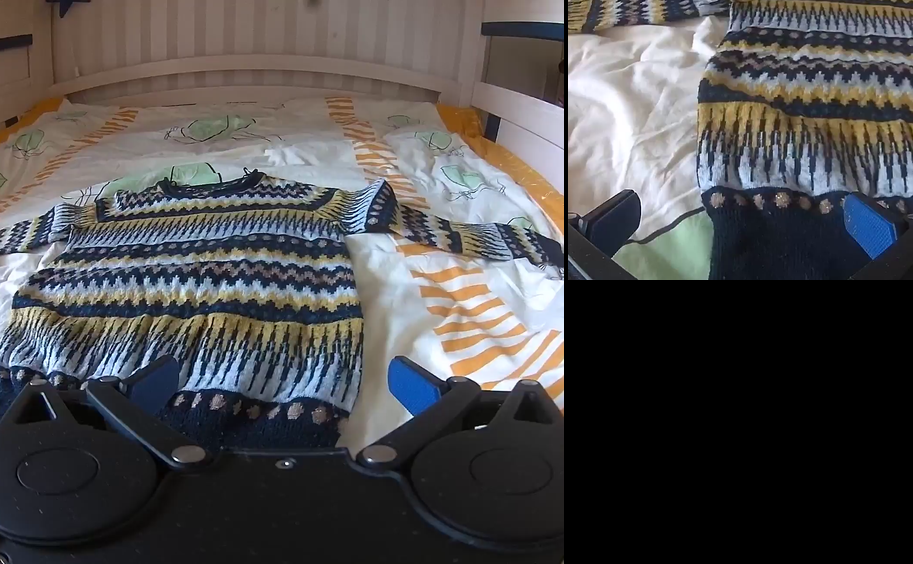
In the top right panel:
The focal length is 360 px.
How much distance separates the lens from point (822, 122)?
0.290 metres

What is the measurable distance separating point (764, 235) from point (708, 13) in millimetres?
287

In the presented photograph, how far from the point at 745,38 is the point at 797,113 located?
115mm

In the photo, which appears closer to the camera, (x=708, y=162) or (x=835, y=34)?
(x=708, y=162)

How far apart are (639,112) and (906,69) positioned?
0.250 m

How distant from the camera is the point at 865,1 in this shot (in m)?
0.428

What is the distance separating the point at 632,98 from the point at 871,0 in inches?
13.14

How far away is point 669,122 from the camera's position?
294 mm

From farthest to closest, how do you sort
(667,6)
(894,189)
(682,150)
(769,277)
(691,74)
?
(667,6), (691,74), (682,150), (894,189), (769,277)

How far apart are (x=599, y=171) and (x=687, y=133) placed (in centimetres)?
7.9

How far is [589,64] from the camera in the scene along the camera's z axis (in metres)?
0.358

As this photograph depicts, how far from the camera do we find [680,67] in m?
0.347

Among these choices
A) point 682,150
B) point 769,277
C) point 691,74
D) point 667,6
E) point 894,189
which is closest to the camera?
point 769,277

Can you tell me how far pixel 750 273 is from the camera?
0.677 feet

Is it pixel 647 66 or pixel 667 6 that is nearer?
pixel 647 66

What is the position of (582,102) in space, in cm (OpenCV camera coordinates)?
(-15.2, -3.5, 31.7)

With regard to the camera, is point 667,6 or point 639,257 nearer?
point 639,257

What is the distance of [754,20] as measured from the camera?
39.7cm

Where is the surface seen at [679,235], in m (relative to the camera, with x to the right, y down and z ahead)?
(-0.041, 0.065, 0.233)

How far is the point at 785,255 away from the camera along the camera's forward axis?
0.696 feet

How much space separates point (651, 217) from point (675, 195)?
0.024 meters

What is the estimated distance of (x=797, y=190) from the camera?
0.241 m

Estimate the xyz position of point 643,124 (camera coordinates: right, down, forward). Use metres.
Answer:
(-0.081, -0.013, 0.290)
